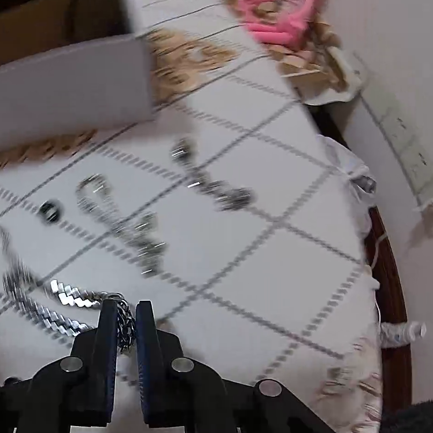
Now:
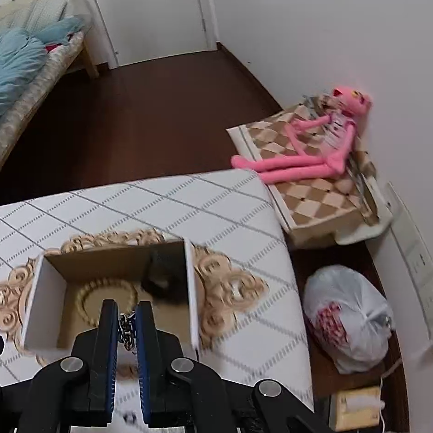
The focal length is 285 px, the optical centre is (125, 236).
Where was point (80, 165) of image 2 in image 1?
hidden
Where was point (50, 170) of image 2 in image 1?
out of view
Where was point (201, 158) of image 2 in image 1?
hidden
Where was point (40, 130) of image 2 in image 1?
out of view
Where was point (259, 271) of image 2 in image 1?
[224, 41]
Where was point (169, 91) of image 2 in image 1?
out of view
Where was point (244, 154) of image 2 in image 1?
hidden
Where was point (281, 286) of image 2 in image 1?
[256, 55]
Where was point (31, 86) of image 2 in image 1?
out of view
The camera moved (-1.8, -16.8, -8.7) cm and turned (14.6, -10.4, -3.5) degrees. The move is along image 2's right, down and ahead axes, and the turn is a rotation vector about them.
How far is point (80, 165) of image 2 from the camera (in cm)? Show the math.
In image 1: hidden, so can't triangulate
Depth ≈ 134.2 cm
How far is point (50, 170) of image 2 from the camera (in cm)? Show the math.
In image 1: out of view, so can't triangulate
Depth ≈ 139.3 cm
